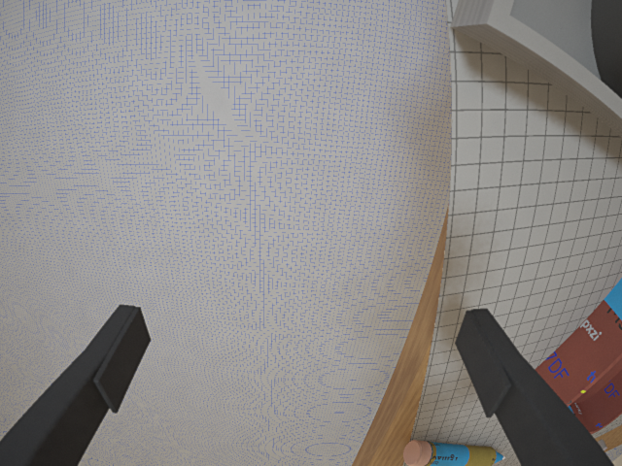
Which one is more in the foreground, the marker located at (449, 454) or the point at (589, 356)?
the point at (589, 356)
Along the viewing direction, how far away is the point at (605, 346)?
13.1 centimetres
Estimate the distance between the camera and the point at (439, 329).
14.5 centimetres
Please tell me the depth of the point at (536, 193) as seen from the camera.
11.3 centimetres
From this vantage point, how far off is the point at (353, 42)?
66.2 centimetres
